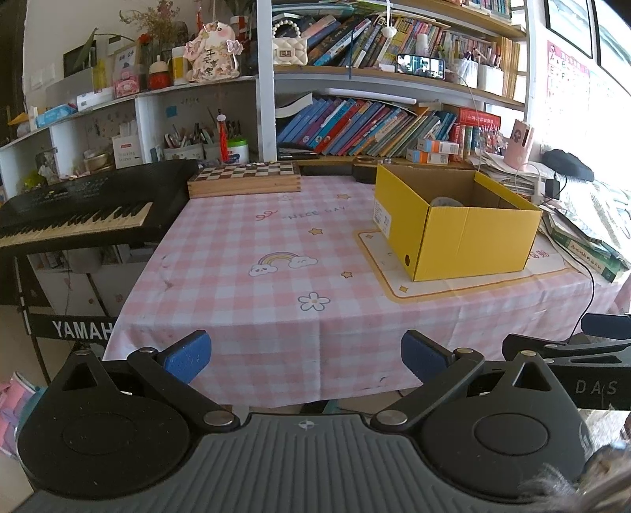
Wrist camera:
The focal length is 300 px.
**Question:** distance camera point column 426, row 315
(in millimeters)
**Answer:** roughly 356 millimetres

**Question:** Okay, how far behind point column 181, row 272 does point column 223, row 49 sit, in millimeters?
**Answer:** roughly 182 millimetres

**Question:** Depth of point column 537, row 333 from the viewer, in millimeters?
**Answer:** roughly 433 millimetres

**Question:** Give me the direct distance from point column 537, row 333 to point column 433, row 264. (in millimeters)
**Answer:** roughly 312 millimetres

